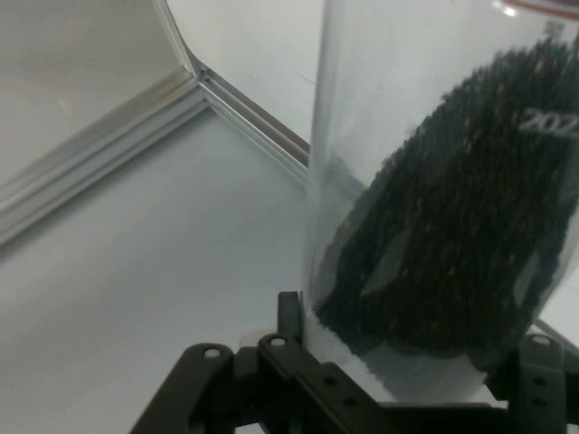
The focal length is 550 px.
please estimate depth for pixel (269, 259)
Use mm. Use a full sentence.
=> The distance from the camera to pixel (269, 259) is 754 mm.
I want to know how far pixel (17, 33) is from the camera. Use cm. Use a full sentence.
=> Pixel (17, 33) appears at a camera distance of 119.8 cm.
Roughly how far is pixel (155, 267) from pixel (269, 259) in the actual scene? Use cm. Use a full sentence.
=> As the crow flies, pixel (155, 267) to pixel (269, 259) is 17.3 cm.
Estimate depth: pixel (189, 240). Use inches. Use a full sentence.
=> Relative to the camera, pixel (189, 240) sits at a depth of 31.9 in.
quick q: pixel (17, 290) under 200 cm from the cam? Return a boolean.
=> true
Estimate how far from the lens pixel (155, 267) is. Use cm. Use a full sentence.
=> Along the camera's viewing axis, pixel (155, 267) is 79.6 cm out.
